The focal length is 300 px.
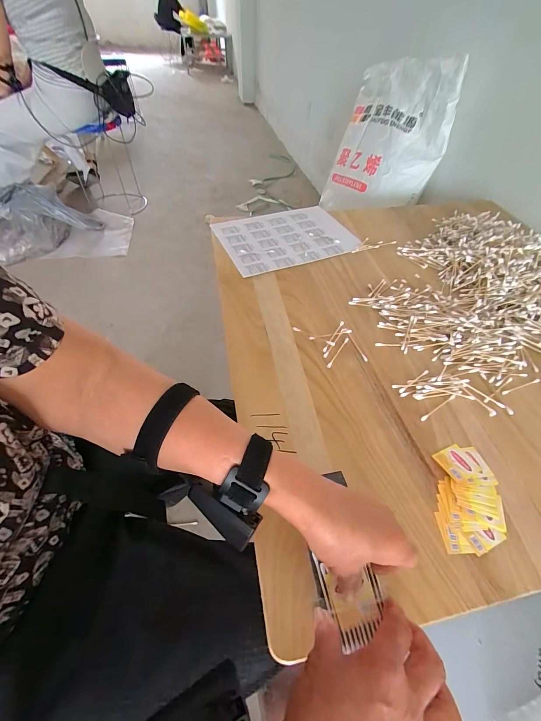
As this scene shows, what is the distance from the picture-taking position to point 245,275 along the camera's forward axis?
22.77 inches

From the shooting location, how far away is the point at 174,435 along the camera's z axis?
23.9 centimetres

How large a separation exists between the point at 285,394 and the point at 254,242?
0.392 meters

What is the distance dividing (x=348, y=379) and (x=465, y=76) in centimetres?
84.7

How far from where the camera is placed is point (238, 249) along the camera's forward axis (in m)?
0.634

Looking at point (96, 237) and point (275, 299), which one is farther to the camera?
point (96, 237)

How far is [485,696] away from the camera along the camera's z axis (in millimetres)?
285

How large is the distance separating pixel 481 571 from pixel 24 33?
81.41 inches

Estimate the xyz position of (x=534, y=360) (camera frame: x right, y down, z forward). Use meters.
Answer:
(0.408, 0.000, 0.461)

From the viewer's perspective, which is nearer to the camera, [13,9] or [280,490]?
[280,490]

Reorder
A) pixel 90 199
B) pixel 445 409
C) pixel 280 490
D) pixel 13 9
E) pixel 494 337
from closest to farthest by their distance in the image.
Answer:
pixel 280 490 < pixel 445 409 < pixel 494 337 < pixel 13 9 < pixel 90 199

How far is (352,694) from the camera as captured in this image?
0.611 ft

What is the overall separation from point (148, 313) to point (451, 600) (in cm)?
112.0

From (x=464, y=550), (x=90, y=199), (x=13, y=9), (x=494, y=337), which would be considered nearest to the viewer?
(x=464, y=550)

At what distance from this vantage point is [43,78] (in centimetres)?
120.5

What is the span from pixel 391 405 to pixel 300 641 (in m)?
0.277

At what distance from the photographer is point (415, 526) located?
1.054 feet

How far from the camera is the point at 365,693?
188 millimetres

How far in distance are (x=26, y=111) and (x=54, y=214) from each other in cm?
41.2

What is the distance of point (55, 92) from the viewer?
124.9 cm

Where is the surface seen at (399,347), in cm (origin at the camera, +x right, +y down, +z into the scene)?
(20.6, -2.1, 47.5)

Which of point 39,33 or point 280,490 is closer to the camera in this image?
point 280,490

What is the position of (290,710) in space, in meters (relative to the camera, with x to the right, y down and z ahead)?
(0.013, 0.222, 0.189)
